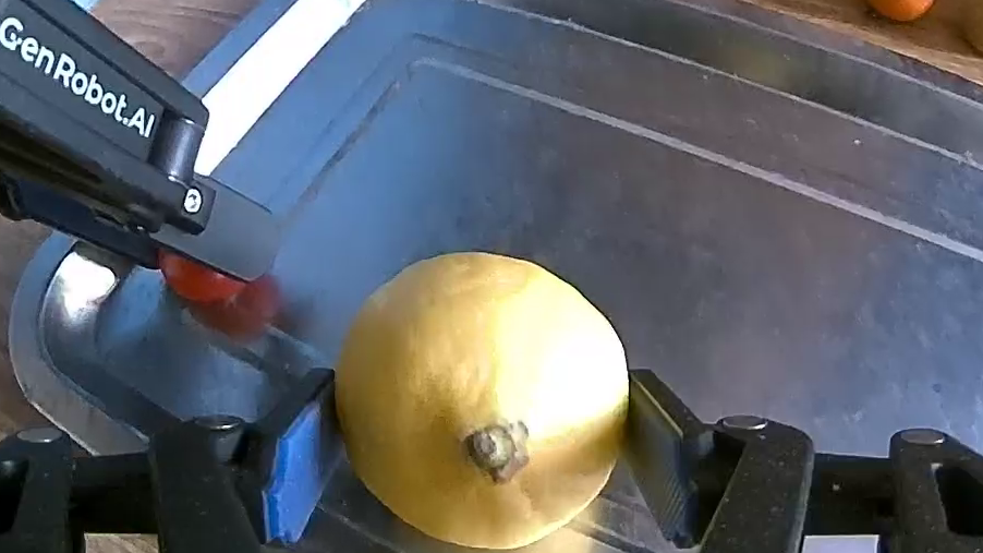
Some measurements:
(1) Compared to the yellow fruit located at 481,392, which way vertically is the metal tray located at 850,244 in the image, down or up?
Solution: Up
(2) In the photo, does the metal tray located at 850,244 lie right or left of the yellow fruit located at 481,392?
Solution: Right
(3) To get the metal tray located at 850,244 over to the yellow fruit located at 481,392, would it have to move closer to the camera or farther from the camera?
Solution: Closer
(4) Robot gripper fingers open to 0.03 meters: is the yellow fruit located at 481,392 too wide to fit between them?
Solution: Yes
